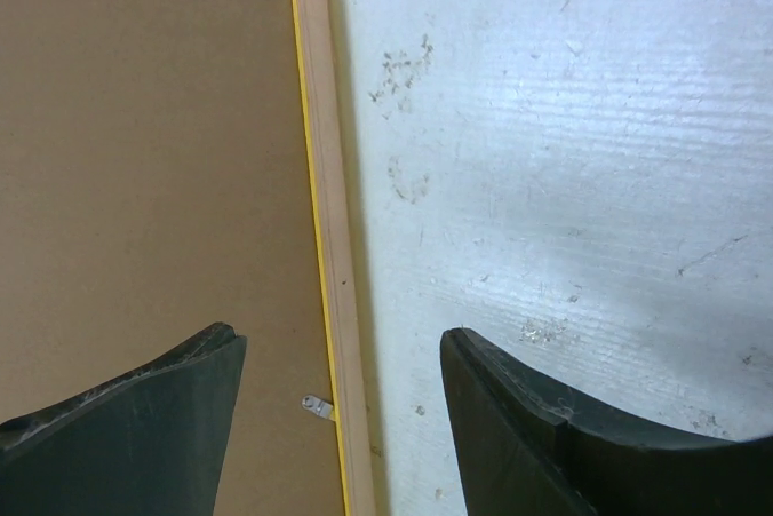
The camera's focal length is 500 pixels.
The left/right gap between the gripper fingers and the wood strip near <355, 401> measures 0.6 cm right.
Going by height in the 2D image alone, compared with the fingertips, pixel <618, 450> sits lower.
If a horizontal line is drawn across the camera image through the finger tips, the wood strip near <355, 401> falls below it.
